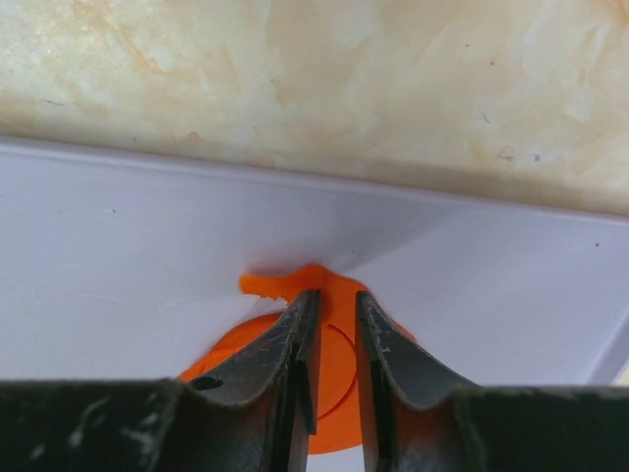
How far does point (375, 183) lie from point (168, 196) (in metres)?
0.068

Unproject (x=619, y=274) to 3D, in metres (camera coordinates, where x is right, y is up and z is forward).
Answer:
(0.148, -0.019, 0.193)

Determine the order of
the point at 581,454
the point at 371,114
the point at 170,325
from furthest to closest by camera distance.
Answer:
the point at 170,325 → the point at 371,114 → the point at 581,454

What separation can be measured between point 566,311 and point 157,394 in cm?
21.5

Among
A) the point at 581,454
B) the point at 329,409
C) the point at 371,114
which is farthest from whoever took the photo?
the point at 329,409

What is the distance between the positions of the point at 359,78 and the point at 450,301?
103 millimetres

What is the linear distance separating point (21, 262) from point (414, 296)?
5.54 inches

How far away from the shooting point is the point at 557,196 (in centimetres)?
16.7

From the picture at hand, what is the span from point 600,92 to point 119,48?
16.0 centimetres

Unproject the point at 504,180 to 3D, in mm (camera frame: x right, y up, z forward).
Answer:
(74, 22, 159)

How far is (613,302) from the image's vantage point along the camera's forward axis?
0.664 feet

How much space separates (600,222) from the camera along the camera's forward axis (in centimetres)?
17.3

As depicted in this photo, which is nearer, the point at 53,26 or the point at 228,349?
the point at 53,26

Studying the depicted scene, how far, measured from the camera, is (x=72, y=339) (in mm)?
158

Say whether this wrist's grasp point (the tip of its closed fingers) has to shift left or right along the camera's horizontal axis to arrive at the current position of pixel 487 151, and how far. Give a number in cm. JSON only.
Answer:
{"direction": "right", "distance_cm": 5.6}

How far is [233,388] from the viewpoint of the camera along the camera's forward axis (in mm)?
70

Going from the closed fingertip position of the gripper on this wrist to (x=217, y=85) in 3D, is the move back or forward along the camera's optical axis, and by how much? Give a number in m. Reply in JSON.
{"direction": "back", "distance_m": 0.022}

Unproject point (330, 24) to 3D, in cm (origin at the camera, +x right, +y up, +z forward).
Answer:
(0.5, 6.2, 12.3)

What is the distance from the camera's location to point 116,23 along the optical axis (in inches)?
4.55

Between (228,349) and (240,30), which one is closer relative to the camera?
(240,30)

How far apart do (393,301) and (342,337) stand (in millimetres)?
26

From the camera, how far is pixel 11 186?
12.9cm

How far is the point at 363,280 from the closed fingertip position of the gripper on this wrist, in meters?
0.023

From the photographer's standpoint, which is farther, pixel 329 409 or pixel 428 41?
pixel 329 409

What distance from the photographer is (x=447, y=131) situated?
145 mm

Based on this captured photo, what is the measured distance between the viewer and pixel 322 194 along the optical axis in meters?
0.147

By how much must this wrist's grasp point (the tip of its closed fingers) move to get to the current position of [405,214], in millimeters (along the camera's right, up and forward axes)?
(26, 29, 8)
